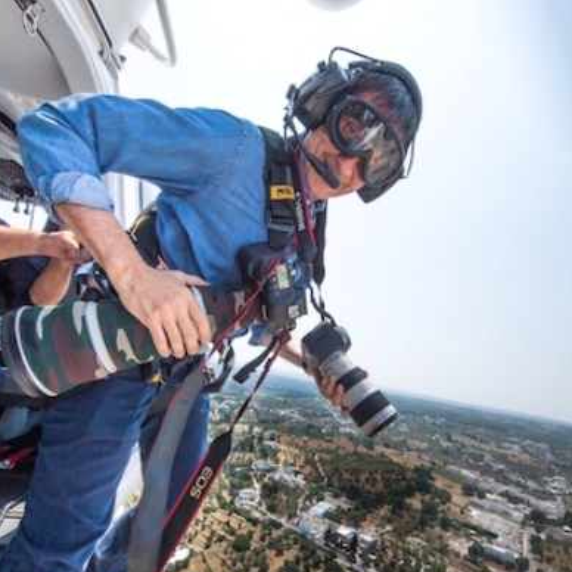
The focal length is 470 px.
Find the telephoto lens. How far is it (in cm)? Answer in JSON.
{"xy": [347, 376], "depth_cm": 91.6}
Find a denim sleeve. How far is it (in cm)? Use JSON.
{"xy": [124, 148], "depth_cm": 72.9}
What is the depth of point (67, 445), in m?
0.817
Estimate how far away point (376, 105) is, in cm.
88.7
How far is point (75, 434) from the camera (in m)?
0.818
